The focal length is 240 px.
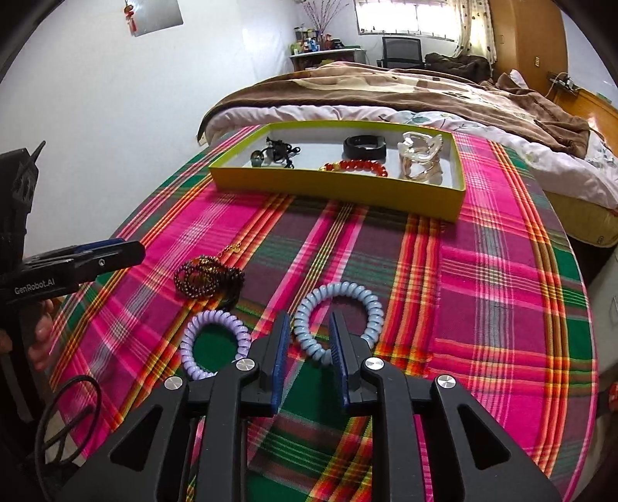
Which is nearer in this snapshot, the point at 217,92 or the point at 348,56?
the point at 217,92

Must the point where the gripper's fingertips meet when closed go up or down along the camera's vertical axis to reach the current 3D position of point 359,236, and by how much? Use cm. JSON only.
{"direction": "up", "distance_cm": 5.5}

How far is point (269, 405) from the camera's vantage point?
0.213 feet

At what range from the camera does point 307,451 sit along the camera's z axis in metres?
0.09

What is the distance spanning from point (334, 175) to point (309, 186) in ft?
0.10

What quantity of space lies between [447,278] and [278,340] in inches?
4.90

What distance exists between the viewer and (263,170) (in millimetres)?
226

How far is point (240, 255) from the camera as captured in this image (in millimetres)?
197

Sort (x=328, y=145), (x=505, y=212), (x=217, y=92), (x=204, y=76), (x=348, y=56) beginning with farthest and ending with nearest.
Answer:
(x=348, y=56) > (x=217, y=92) > (x=204, y=76) > (x=328, y=145) > (x=505, y=212)

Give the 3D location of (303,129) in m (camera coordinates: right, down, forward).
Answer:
(-0.005, -0.198, 0.325)

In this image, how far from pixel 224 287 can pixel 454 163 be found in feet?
0.87

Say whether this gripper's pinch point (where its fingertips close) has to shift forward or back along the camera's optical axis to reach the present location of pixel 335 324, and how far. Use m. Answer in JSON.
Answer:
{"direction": "back", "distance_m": 0.020}

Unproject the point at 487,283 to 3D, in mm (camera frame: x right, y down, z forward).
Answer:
(131, 18, 136)

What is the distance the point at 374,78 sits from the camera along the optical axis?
2.803 feet

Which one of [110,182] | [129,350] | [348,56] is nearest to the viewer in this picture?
[129,350]

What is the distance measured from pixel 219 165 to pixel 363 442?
31.7cm

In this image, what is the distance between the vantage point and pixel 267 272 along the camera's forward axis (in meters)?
0.18

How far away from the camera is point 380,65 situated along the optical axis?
1794 mm

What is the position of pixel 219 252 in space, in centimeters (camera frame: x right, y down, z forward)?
(-7.9, -0.6, 20.4)

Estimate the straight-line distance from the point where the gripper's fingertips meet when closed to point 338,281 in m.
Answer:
0.04

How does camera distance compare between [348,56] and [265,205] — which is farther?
[348,56]

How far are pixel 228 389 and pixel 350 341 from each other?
0.172 feet

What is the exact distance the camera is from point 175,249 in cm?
21.9

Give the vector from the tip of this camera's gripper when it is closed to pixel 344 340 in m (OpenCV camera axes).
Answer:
(0.014, -0.003, -0.035)

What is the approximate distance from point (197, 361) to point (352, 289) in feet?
0.37

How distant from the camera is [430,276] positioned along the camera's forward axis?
150 millimetres

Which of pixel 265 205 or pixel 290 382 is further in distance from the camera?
pixel 265 205
